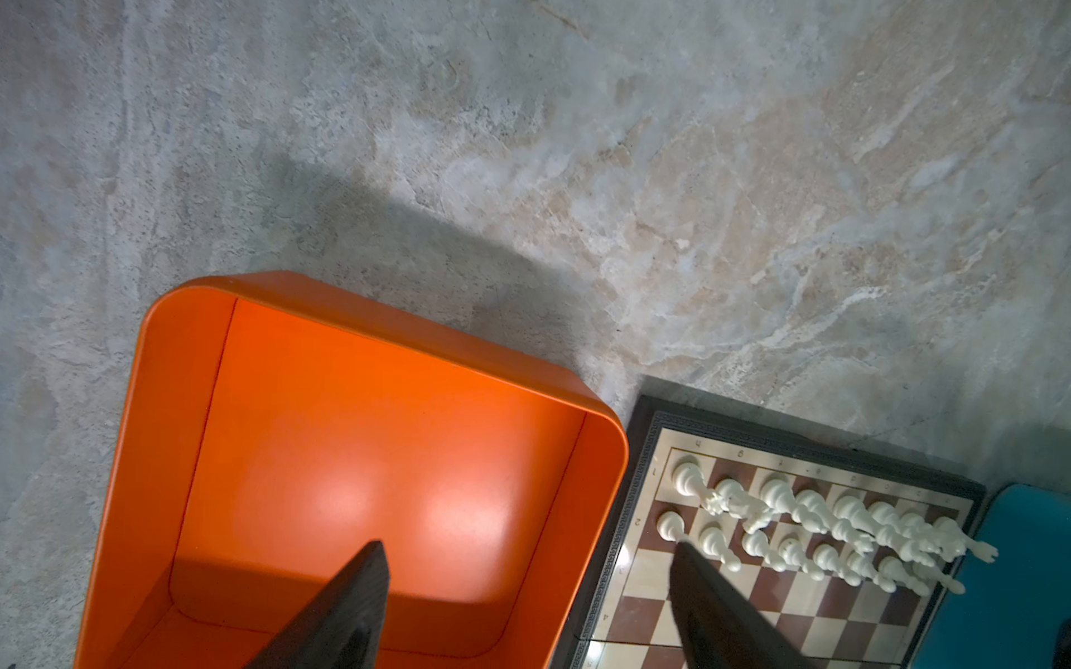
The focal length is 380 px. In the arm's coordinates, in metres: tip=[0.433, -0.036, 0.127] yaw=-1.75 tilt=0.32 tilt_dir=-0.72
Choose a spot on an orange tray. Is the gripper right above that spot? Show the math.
Orange tray: pixel (325, 423)
Going straight down, the gripper lands at: (489, 402)
Gap right in the picture ≈ -0.083 m
Gap up in the picture ≈ -0.005 m
Picture right, in the arm's axes = (cos(yaw), sin(yaw)) = (cos(-1.75), sin(-1.75)) = (-0.178, -0.984)
Picture up, in the arm's axes = (-sin(yaw), cos(yaw)) = (0.984, -0.178)
Move = gap right × picture right + gap up × picture up = -0.083 × (-0.178, -0.984) + (-0.005) × (0.984, -0.178) = (0.010, 0.083) m
Goal = tip + move = (0.433, -0.036) + (0.010, 0.083) = (0.443, 0.047) m
Length of the move = √(0.010² + 0.083²) = 0.084 m
Lined up (within 0.02 m)? 0.084 ≥ 0.02, so no
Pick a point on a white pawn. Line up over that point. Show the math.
White pawn: pixel (775, 493)
Going straight down, the gripper lands at: (489, 402)
Gap right in the picture ≈ 0.172 m
Gap up in the picture ≈ -0.060 m
Picture right, in the arm's axes = (cos(yaw), sin(yaw)) = (cos(-1.75), sin(-1.75)) = (-0.178, -0.984)
Picture up, in the arm's axes = (-sin(yaw), cos(yaw)) = (0.984, -0.178)
Move = gap right × picture right + gap up × picture up = 0.172 × (-0.178, -0.984) + (-0.060) × (0.984, -0.178) = (-0.090, -0.159) m
Goal = tip + move = (0.433, -0.036) + (-0.090, -0.159) = (0.343, -0.195) m
Length of the move = √((-0.090)² + (-0.159)²) = 0.183 m
Already lined up (within 0.02 m)? 0.183 ≥ 0.02, so no
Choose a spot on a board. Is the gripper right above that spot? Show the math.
Board: pixel (849, 628)
Going straight down, the gripper lands at: (489, 402)
Gap right in the picture ≈ 0.261 m
Gap up in the picture ≈ -0.178 m
Picture right, in the arm's axes = (cos(yaw), sin(yaw)) = (cos(-1.75), sin(-1.75)) = (-0.178, -0.984)
Picture up, in the arm's axes = (-sin(yaw), cos(yaw)) = (0.984, -0.178)
Move = gap right × picture right + gap up × picture up = 0.261 × (-0.178, -0.984) + (-0.178) × (0.984, -0.178) = (-0.222, -0.225) m
Goal = tip + move = (0.433, -0.036) + (-0.222, -0.225) = (0.211, -0.261) m
Length of the move = √((-0.222)² + (-0.225)²) = 0.316 m
Lined up (within 0.02 m)? 0.316 ≥ 0.02, so no
